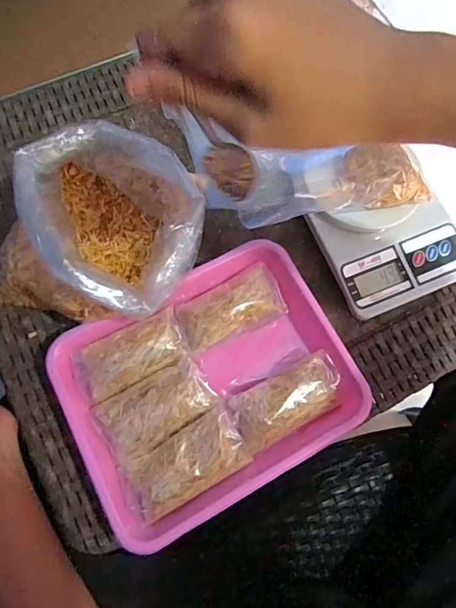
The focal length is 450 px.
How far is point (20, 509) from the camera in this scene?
0.330 meters

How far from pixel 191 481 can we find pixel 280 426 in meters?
0.080

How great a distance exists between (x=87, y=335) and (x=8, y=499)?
0.128 metres

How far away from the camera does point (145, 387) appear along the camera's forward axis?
36.6cm

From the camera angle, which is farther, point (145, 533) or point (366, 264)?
point (366, 264)

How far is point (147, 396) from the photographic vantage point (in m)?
0.363

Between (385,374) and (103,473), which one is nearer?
(103,473)

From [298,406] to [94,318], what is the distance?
178 millimetres

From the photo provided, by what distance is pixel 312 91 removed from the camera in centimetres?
17.5

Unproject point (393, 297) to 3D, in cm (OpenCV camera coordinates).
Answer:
(15.2, -0.6, 40.8)

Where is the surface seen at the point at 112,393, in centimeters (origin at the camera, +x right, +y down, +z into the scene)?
(-9.4, 7.3, 36.9)

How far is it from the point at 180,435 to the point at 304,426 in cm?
10.3

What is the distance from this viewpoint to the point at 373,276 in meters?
0.408

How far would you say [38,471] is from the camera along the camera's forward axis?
1.225 ft

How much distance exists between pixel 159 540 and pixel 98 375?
0.131 meters

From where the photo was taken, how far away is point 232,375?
0.395 m

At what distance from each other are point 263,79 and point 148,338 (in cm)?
24.6

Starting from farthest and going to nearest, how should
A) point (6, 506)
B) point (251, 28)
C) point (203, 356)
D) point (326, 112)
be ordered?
point (203, 356) > point (6, 506) > point (326, 112) > point (251, 28)

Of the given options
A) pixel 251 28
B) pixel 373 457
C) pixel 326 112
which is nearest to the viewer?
pixel 251 28

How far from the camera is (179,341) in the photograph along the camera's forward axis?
37.6 cm

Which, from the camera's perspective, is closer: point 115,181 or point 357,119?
point 357,119

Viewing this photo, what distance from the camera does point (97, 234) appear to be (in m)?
0.409

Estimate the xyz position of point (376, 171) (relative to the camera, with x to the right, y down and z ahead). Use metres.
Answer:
(0.132, -0.118, 0.388)
